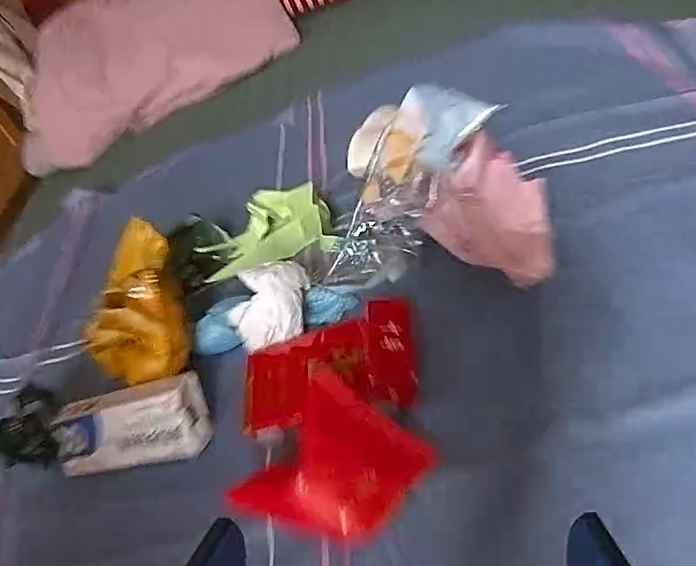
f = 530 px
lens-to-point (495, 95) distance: 45.5 centimeters
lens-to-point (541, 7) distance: 59.3 centimeters
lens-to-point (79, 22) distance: 88.7 centimeters
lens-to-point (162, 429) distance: 30.3 centimeters
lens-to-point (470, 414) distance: 25.3 centimeters
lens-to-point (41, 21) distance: 106.6 centimeters
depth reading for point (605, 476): 20.3 centimeters
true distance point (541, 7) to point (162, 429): 64.1 centimeters
